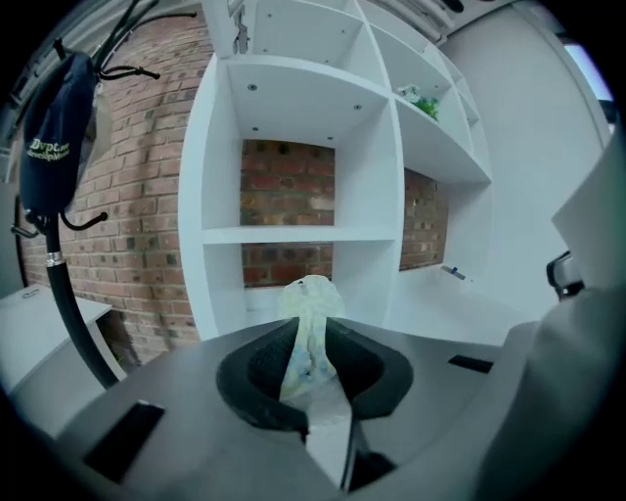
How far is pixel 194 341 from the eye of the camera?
0.43m

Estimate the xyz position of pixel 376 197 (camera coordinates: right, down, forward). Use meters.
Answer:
(0.114, -0.093, 0.246)

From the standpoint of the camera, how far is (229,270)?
248 mm

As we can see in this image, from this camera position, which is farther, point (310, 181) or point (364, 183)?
point (310, 181)

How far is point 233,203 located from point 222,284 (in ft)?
0.56

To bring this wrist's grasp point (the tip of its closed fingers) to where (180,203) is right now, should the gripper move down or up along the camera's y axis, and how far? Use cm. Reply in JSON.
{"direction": "up", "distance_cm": 10.2}

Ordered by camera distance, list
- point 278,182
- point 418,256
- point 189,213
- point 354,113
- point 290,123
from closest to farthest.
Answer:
point 189,213 → point 354,113 → point 290,123 → point 278,182 → point 418,256

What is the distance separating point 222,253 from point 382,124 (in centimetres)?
35.0

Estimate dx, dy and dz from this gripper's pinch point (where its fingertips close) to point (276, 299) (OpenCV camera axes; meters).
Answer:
(-0.114, 0.095, 0.299)

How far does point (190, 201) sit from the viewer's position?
0.12 meters

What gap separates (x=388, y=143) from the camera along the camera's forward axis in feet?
0.65

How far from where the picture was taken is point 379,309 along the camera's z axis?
246 mm

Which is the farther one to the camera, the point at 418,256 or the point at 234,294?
the point at 418,256

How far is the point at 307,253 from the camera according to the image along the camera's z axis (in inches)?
20.01

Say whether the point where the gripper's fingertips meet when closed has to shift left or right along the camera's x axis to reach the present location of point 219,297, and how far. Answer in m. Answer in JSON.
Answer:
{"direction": "left", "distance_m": 0.139}

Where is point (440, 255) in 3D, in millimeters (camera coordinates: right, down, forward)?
(837, 46, 787)

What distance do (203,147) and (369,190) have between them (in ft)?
0.88

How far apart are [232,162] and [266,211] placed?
0.666 feet

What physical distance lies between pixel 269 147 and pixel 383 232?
435 millimetres

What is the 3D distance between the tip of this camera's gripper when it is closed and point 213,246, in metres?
0.16

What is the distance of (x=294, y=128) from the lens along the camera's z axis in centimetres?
28.5

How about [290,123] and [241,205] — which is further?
[241,205]

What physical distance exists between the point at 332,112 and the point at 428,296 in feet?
2.06

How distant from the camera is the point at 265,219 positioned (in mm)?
445

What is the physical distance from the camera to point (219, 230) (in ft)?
0.47

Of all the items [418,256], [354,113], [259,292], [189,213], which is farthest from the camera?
[418,256]

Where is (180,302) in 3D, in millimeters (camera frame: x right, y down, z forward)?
(-465, 191, 399)
